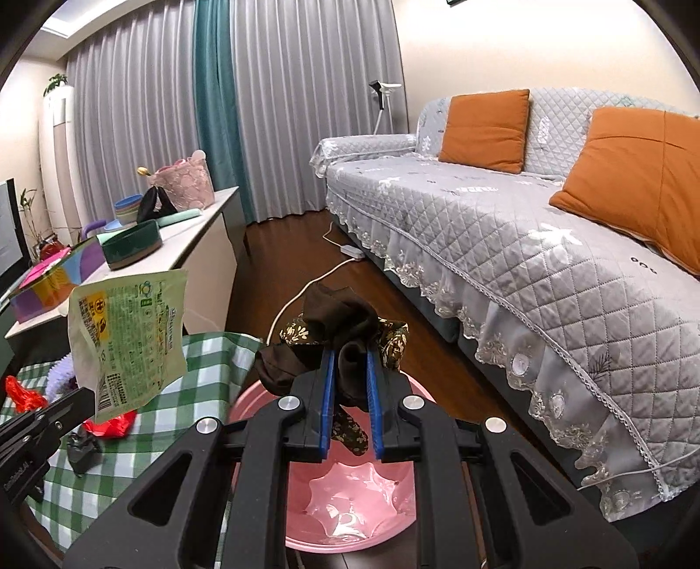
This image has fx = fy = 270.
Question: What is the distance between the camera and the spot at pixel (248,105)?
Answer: 163 centimeters

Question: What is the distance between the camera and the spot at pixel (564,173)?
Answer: 68 centimeters

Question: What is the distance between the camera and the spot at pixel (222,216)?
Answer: 81 centimeters

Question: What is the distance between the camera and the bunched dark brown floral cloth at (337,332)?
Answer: 12 centimeters

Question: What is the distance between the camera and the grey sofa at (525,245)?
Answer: 34 centimeters

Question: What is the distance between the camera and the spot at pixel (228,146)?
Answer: 169 centimeters

